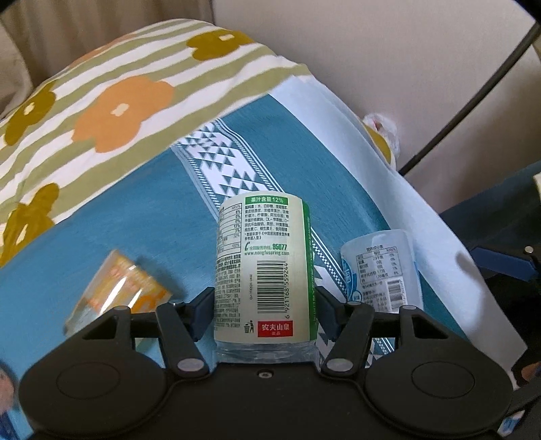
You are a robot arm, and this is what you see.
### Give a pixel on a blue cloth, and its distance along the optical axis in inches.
(101, 244), 8.1 inches

